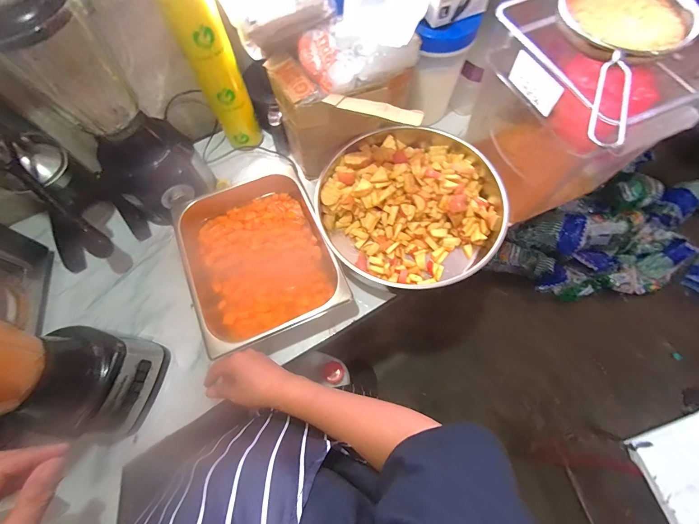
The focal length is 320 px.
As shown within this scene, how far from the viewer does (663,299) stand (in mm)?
1348

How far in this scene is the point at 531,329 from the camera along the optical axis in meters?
1.259

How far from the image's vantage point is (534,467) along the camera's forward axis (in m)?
1.323

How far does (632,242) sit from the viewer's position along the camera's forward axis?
1.339 meters

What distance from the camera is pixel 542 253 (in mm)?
1267

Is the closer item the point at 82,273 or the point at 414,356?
the point at 82,273

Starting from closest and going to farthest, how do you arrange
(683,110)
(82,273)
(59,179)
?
(683,110) < (59,179) < (82,273)

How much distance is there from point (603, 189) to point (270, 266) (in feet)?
4.656

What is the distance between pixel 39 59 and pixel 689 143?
8.126 feet

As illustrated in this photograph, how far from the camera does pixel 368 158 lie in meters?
0.680

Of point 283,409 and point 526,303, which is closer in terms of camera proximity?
point 283,409

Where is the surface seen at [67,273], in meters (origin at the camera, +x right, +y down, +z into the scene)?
(-0.607, 0.025, 0.688)

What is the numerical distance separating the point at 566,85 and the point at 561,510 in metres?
1.433

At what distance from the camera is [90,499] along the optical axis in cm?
52.9

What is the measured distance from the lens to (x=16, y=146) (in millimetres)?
537

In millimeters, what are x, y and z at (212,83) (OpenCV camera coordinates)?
(-326, -427, 764)

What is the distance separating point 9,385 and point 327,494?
410 millimetres

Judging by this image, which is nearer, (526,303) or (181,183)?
(181,183)

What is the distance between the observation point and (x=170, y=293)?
2.234ft

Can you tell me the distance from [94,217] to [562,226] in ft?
4.977

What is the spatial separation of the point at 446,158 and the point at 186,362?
681 millimetres

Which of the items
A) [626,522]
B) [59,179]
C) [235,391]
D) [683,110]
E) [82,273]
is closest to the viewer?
[235,391]

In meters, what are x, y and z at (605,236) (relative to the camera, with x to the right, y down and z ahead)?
(1.013, -0.103, 1.266)
